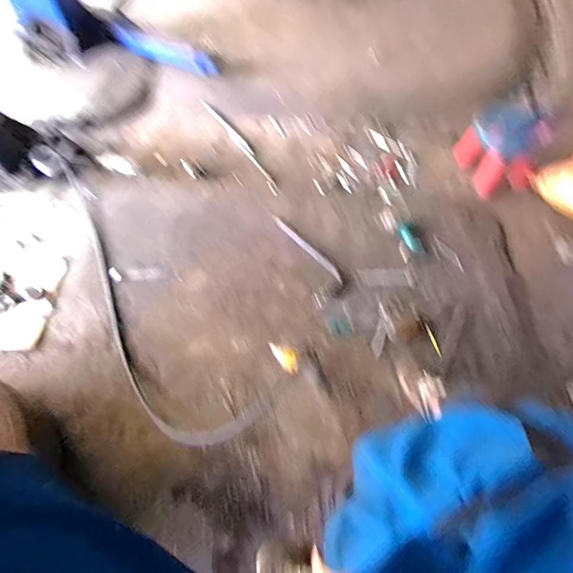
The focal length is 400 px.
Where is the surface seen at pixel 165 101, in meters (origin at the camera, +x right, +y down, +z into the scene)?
(-0.689, -1.058, 2.285)

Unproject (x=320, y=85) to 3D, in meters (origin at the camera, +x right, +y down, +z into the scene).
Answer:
(0.194, -1.162, 2.319)

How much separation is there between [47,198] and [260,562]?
1.693 meters

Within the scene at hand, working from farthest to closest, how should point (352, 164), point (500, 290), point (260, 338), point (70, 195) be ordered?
point (352, 164)
point (70, 195)
point (500, 290)
point (260, 338)

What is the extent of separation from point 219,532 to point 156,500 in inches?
8.22

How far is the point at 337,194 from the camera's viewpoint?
6.637ft

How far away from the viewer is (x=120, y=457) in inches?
47.96

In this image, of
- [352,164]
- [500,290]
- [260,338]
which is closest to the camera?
[260,338]

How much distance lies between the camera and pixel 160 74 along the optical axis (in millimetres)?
2330

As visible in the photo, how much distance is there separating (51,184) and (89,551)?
2.095 m

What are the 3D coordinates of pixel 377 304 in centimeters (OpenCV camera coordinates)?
(36.6, 7.3, 161.0)

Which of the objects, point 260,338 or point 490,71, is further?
point 490,71

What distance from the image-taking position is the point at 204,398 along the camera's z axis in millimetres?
1362

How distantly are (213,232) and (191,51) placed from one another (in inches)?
48.93

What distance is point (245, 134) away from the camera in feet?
7.200

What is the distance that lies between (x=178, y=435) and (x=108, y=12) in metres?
2.378

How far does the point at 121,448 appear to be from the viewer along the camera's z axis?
4.095 ft

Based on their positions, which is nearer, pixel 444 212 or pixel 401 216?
pixel 401 216

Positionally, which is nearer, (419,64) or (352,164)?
(352,164)

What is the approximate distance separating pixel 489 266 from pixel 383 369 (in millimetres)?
697

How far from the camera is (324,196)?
6.562ft

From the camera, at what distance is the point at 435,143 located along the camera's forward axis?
2.193 m

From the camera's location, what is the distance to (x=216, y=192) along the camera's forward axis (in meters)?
1.903
